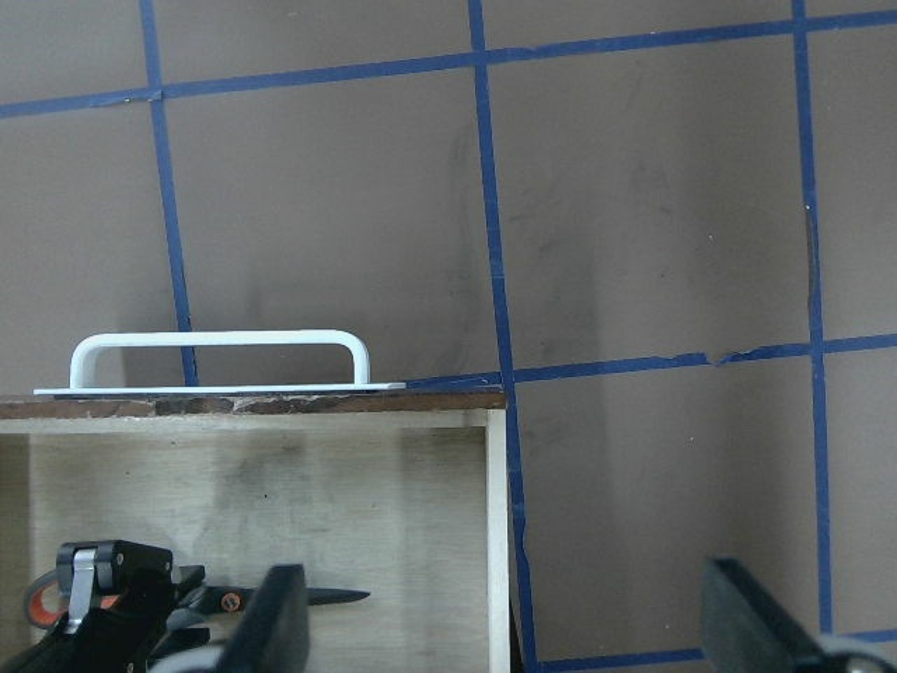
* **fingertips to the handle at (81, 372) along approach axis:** 21.0 cm
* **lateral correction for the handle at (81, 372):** left
